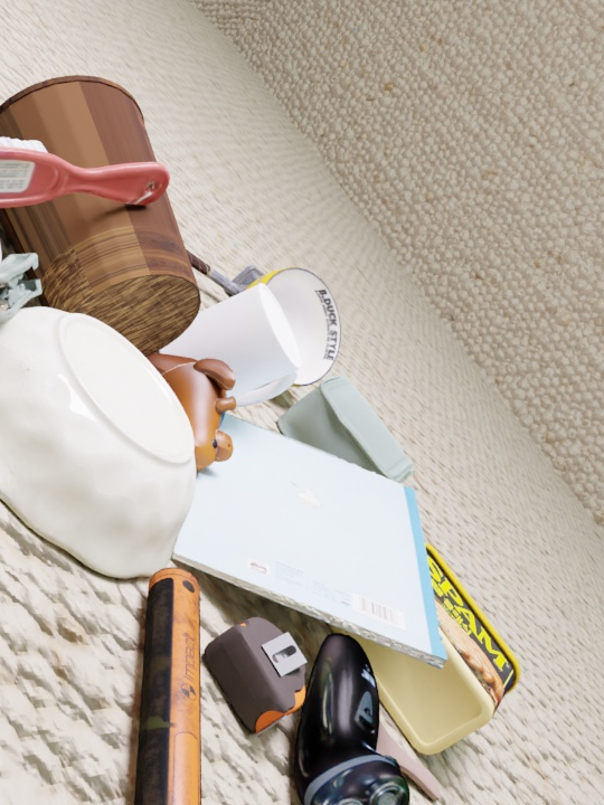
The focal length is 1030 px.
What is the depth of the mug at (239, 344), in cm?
82.7
